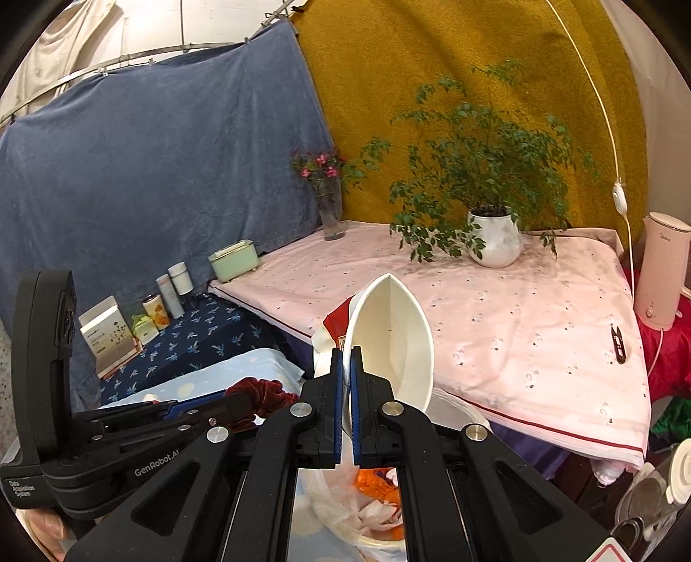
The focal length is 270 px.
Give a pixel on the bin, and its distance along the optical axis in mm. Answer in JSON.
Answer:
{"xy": [367, 514], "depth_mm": 348}

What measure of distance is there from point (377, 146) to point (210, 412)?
0.644m

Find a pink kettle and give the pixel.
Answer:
(663, 268)

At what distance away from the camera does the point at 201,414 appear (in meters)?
0.117

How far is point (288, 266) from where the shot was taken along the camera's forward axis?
3.229ft

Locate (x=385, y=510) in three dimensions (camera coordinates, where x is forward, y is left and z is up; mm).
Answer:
(348, -66, -385)

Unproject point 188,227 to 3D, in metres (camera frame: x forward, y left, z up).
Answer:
(0.965, 0.672, 0.267)

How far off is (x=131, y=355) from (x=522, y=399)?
1.128 meters

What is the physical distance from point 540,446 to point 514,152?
2.042ft

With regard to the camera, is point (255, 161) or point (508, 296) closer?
point (508, 296)

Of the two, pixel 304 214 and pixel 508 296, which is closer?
pixel 508 296

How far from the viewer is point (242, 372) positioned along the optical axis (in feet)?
1.759

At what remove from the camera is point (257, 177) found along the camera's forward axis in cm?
109.1

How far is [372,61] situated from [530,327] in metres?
0.975

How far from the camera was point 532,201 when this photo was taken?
16.75 inches

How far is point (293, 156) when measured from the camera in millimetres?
1130

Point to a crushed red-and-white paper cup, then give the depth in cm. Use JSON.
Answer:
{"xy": [393, 333], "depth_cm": 16.3}

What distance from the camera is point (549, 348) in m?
0.336

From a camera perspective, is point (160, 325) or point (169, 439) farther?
point (160, 325)

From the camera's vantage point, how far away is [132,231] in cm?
79.1
